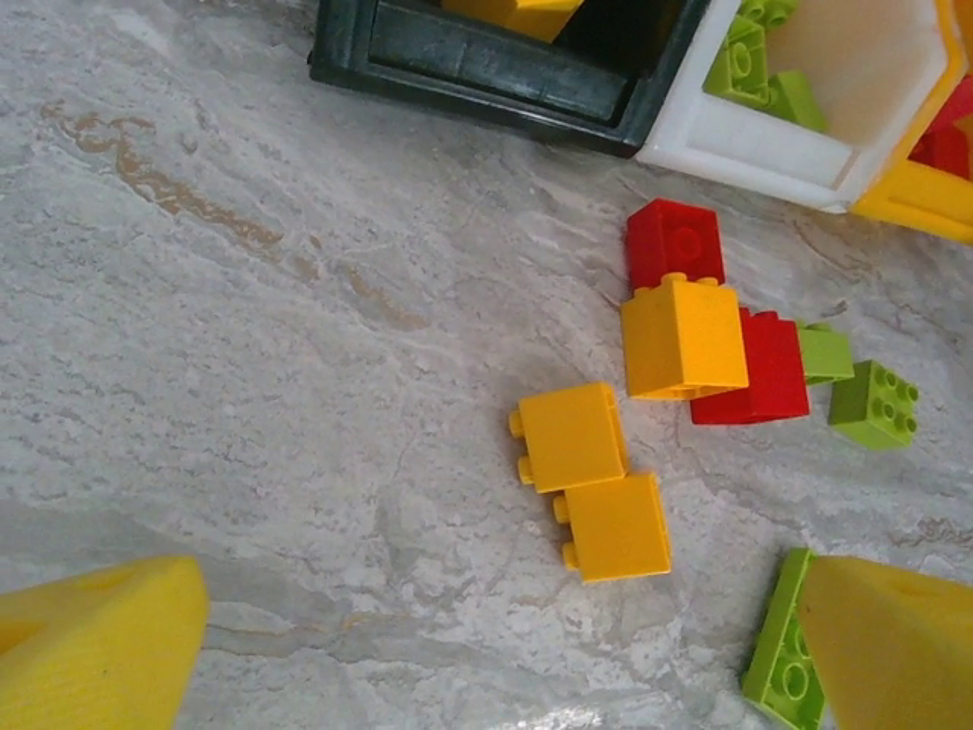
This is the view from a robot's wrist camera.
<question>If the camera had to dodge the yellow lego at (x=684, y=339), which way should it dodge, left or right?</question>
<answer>left</answer>
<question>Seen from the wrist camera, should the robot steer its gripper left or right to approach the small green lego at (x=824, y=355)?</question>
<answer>right</answer>
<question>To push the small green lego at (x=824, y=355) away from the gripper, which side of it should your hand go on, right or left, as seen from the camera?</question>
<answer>left</answer>
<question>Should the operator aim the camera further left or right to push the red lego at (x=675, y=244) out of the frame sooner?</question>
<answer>left</answer>
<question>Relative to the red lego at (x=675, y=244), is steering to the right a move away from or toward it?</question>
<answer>toward</answer>
